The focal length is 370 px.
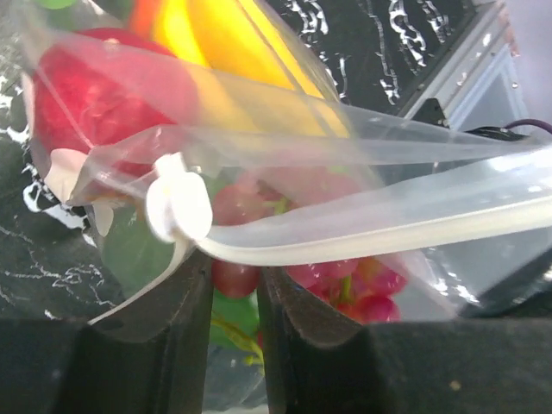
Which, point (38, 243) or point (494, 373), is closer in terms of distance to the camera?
point (494, 373)

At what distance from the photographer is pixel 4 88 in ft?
0.785

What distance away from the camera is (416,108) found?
0.503 metres

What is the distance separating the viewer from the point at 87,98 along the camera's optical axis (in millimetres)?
136

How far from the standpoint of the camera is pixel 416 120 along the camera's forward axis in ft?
1.655

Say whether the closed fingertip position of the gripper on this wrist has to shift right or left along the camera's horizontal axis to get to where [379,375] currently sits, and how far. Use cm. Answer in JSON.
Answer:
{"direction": "right", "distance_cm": 2.7}

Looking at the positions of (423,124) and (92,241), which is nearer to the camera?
(92,241)

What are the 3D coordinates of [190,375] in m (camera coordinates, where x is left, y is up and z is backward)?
(0.022, -0.043, -0.092)

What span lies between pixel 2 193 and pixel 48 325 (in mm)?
280

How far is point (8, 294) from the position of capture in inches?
10.23

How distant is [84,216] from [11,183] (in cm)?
5.6

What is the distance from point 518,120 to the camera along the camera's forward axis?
2.139 feet

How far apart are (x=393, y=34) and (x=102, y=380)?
495mm

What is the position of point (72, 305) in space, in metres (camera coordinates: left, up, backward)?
(0.167, -0.081, -0.289)

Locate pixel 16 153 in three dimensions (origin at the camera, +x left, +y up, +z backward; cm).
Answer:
(18.6, 3.8, -24.9)

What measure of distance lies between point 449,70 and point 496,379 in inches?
22.79

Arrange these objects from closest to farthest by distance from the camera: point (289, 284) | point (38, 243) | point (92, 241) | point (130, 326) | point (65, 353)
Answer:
point (65, 353) < point (130, 326) < point (289, 284) < point (38, 243) < point (92, 241)

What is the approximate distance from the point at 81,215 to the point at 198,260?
20.5cm

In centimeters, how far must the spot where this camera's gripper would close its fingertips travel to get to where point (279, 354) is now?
7.1

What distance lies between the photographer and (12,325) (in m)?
0.031

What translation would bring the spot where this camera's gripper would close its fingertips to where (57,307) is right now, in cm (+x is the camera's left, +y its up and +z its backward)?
(15.9, -6.2, -13.4)

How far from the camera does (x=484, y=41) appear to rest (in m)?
0.565

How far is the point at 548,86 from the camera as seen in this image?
0.627 metres

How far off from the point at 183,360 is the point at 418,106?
0.500 meters

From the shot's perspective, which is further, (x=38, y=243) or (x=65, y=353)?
(x=38, y=243)

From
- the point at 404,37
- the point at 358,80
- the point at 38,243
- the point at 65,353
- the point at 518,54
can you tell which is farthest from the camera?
the point at 518,54

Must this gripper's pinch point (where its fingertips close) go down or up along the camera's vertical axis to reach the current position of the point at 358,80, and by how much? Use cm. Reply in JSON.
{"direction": "up", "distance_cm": 16.2}
